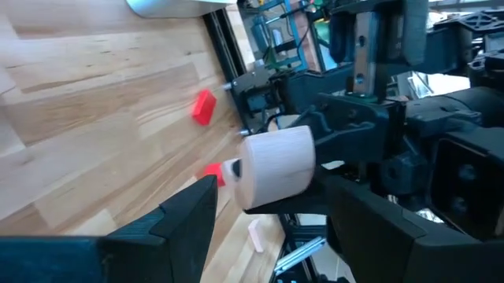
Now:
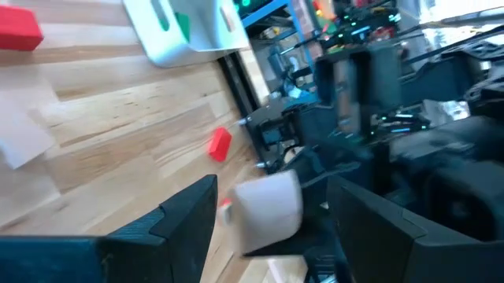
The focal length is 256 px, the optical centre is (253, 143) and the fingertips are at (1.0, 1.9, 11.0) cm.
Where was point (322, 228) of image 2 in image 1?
[326, 187]
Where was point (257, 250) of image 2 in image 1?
[261, 206]
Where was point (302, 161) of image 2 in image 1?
[310, 120]
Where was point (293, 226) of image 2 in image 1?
[304, 183]
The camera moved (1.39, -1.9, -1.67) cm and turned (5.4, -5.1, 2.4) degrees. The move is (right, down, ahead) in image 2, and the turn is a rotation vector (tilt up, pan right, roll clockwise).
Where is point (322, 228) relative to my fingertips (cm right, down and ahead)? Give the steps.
In image 1: (326, 187)
Lens distortion: small
Corrected for the turn = (326, 187) rotated by (-5.4, 5.1, -2.4) degrees = (356, 210)
Parallax in x = 356 - 322 = 34 px
Pixels from centre = 356 - 253 = 103 px
Depth = (focal length * move right - pixels from centre * move ahead) / parallax = (256 * 1.39 - 103 * (-1.67)) / 34 = (355.84 - (-172.01)) / 34 = 527.85 / 34 = 15.5 cm
Right of the camera = (x - centre x) * depth / focal length = (322 - 253) * 15.5 / 256 = 4.2 cm
Down from the camera = (y - centre y) * depth / focal length = (228 - 143) * 15.5 / 256 = 5.1 cm
Offset = (right, down, depth) - fingertips = (4.2, 5.1, 15.5) - (1.0, 1.9, 11.0) = (3.2, 3.2, 4.5) cm
Between the fingers? no
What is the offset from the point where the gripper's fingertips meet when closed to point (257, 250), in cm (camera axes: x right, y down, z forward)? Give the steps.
In image 1: (261, 206)
Lens distortion: small
Corrected for the turn = (261, 206) rotated by (-5.4, 5.1, -2.4) degrees = (288, 232)
Parallax in x = 288 - 257 = 31 px
Pixels from centre = 288 - 253 = 35 px
Depth = (focal length * move right - pixels from centre * move ahead) / parallax = (256 * 1.39 - 35 * (-1.67)) / 31 = (355.84 - (-58.45)) / 31 = 414.29 / 31 = 13.4 cm
Right of the camera = (x - centre x) * depth / focal length = (257 - 253) * 13.4 / 256 = 0.2 cm
Down from the camera = (y - centre y) * depth / focal length = (250 - 143) * 13.4 / 256 = 5.6 cm
Offset = (right, down, depth) - fingertips = (0.2, 5.6, 13.4) - (1.0, 1.9, 11.0) = (-0.8, 3.7, 2.4) cm
Between the fingers? no
